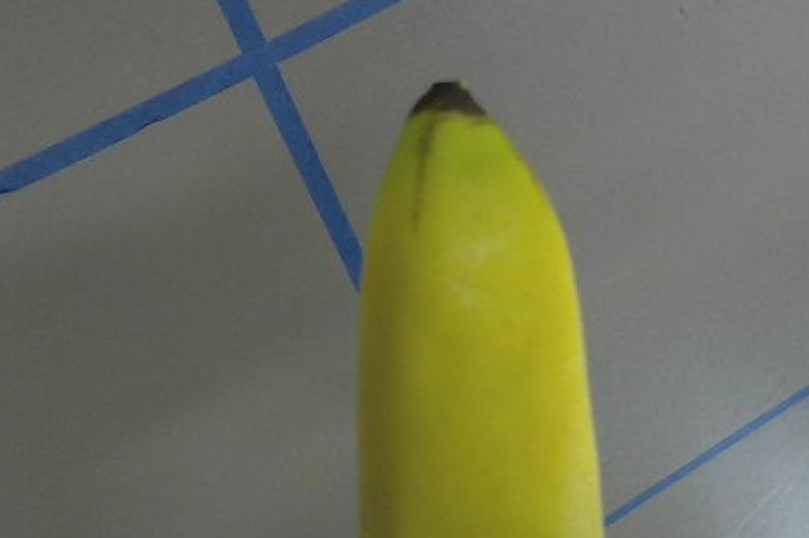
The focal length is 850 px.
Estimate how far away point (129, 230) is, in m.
0.33
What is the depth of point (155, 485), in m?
0.39
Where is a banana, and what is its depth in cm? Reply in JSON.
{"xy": [478, 474], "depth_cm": 13.4}
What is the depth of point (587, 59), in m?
0.38
